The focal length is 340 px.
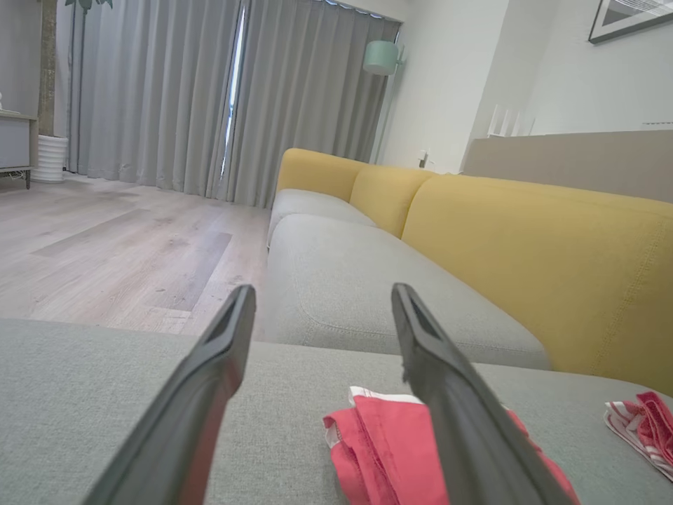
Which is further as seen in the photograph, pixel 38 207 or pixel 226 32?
pixel 226 32

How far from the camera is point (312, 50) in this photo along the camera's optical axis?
334.6 cm

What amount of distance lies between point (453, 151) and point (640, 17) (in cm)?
91.0

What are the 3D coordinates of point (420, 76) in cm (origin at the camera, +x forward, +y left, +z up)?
(269.4, -63.8, 135.1)

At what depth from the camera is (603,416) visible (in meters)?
0.408

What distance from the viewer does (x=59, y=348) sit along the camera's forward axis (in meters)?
0.320

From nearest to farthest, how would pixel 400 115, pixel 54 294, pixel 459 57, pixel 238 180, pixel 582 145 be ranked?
pixel 54 294 < pixel 582 145 < pixel 459 57 < pixel 400 115 < pixel 238 180

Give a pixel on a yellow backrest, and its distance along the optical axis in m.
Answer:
[573,267], 0.760 m

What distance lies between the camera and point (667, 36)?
122.4cm

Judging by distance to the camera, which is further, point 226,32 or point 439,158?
point 226,32

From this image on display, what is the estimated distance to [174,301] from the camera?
121.1 cm

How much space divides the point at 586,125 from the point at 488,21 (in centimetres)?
82.5

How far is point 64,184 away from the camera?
2628 millimetres

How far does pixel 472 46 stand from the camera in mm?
1993

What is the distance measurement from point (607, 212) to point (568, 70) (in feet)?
4.221

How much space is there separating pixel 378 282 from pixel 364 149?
10.289 feet

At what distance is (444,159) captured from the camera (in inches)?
82.13

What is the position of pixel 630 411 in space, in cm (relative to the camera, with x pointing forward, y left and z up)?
(36.4, -31.9, -17.2)
